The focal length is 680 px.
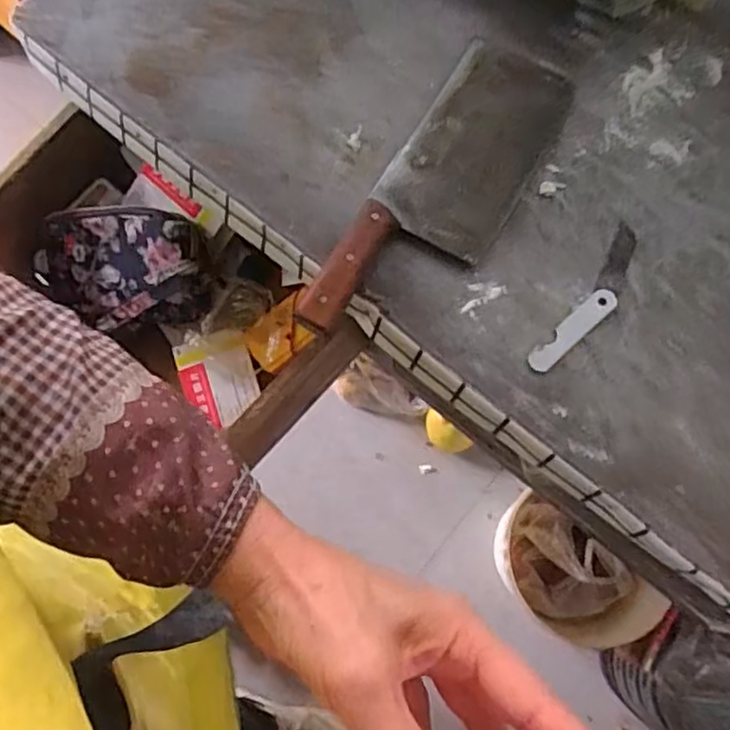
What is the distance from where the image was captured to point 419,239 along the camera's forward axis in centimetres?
54.0

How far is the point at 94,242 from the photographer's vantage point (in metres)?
0.699

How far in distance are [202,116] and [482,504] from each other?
92.8cm

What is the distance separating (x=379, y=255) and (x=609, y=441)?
0.735 ft

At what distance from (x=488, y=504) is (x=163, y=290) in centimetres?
82.7

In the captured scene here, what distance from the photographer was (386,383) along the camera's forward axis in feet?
4.291

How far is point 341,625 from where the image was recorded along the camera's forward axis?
25.7 centimetres

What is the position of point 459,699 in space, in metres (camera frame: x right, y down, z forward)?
(0.043, 0.153, 0.310)

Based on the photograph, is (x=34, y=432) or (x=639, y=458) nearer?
(x=34, y=432)

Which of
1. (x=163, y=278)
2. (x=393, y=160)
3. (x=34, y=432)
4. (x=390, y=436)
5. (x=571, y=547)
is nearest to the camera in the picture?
(x=34, y=432)

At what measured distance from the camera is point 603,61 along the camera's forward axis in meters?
0.585

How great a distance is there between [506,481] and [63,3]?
102.2cm

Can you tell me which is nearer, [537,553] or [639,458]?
[639,458]

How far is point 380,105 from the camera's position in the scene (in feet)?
1.900

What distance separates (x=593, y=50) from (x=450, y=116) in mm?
141

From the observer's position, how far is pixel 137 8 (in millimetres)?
617

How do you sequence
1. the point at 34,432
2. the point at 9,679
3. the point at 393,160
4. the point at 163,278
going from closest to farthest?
the point at 9,679, the point at 34,432, the point at 393,160, the point at 163,278

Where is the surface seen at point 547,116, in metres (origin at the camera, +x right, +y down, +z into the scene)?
(0.155, -0.212, 0.575)

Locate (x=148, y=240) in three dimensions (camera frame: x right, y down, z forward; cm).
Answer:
(-21.3, -12.2, 66.6)

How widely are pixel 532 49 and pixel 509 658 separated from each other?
0.516 m

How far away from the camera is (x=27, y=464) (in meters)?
0.282

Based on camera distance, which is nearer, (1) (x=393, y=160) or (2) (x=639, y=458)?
(2) (x=639, y=458)

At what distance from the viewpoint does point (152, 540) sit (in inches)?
11.44
